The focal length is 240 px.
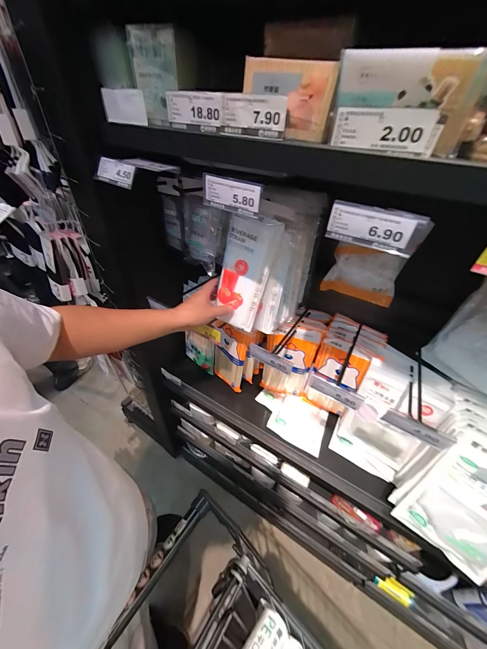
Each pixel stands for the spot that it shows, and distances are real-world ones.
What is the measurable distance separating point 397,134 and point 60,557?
52.6 centimetres

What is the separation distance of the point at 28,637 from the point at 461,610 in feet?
3.49

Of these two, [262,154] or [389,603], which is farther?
[389,603]

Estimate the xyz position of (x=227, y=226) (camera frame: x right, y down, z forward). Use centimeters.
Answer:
(-3.9, -23.7, 58.5)

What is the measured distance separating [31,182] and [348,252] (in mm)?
650

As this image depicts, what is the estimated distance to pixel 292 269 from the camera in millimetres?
546

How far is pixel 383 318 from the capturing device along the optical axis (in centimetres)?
67.3

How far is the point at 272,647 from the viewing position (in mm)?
412

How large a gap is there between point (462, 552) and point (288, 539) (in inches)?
33.64

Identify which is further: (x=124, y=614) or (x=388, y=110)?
(x=124, y=614)

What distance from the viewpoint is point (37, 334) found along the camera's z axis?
327mm

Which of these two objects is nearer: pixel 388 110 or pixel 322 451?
pixel 388 110

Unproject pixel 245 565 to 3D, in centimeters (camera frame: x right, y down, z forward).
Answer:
(0.3, 40.2, 40.3)

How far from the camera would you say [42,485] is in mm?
224

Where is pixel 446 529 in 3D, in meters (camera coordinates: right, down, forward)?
(0.399, 0.402, 0.475)

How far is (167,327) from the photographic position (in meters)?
0.47

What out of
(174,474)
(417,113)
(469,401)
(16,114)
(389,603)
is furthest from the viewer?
(174,474)

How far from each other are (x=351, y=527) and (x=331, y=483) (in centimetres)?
20.4

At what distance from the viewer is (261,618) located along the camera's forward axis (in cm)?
44.4

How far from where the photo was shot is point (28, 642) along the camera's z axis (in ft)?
0.63

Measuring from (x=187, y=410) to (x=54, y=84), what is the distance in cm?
89.6

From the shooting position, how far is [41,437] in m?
0.23

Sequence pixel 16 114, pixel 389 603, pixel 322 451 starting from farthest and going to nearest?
pixel 389 603
pixel 322 451
pixel 16 114
